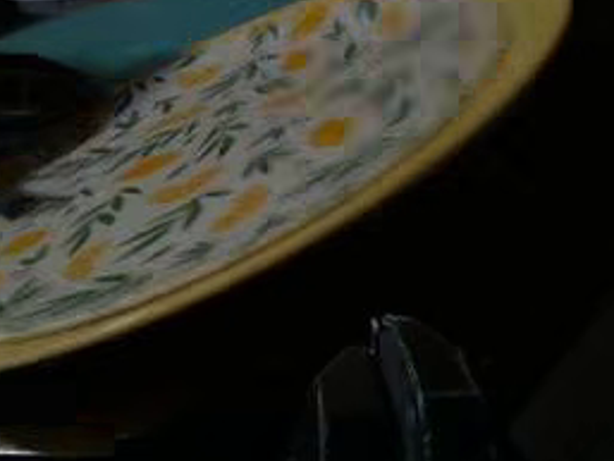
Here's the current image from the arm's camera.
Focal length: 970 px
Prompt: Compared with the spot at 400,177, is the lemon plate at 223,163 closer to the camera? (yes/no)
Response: no

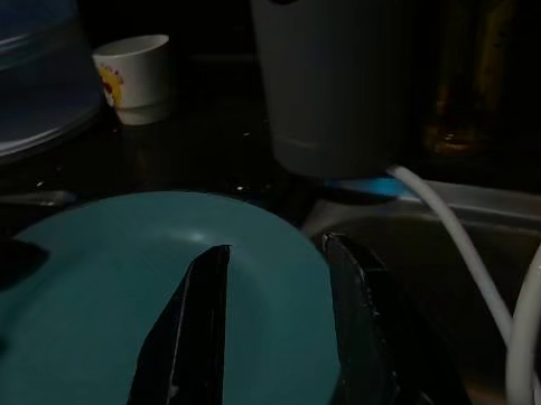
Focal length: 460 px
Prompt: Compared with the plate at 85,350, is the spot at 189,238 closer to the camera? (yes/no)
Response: no

